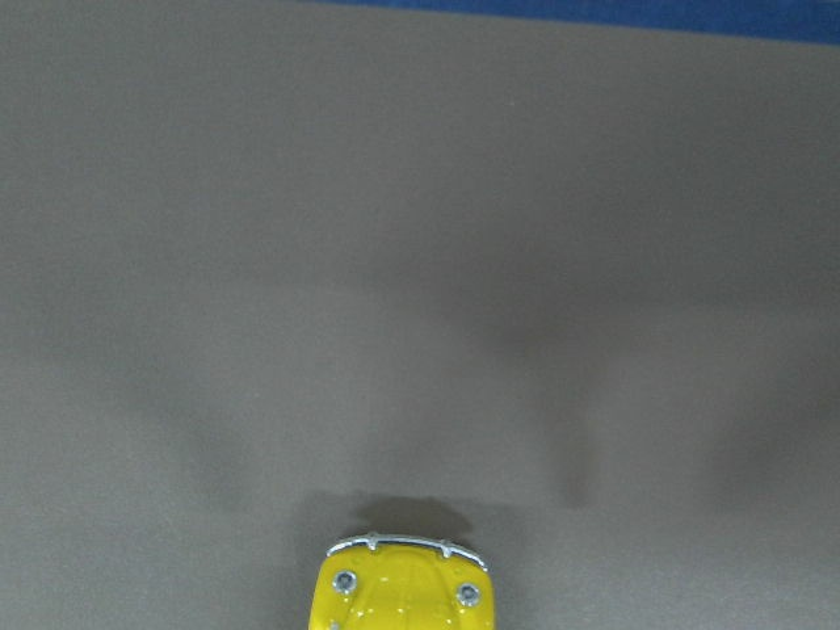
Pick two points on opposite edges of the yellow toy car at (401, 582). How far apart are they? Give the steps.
True span ≈ 4.5 cm
Opposite edges: (316, 582), (490, 582)
Span in pixels = 490 - 316 = 174 px
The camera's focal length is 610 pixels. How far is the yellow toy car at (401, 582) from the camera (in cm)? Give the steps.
Depth = focal length * true span / span in pixels = 610 * 4.5 / 174 = 15.8 cm
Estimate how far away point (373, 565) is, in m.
0.157
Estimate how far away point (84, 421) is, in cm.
16.5
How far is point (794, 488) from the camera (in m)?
0.172
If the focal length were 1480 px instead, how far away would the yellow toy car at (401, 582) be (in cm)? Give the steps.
Depth = focal length * true span / span in pixels = 1480 * 4.5 / 174 = 38.3 cm
